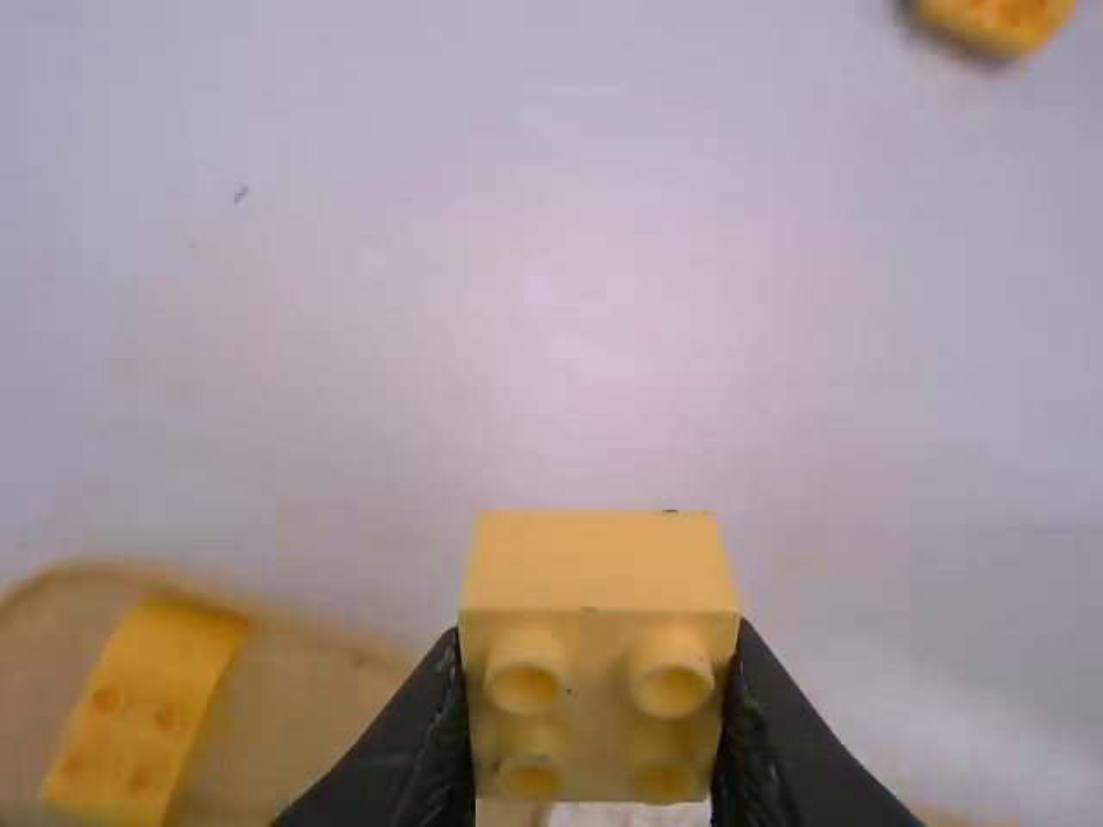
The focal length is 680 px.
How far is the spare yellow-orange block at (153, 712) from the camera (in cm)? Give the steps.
Actual size ~ 3.3 cm
Opposite edges: (86, 685), (200, 731)
Apparent size = sqrt((200 - 86)**2 + (731 - 685)**2) = 123 px
Depth = focal length * actual size / apparent size = 680 * 3.3 / 123 = 18.2 cm
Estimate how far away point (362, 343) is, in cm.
22.4
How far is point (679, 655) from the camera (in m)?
0.08
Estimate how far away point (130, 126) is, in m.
0.22
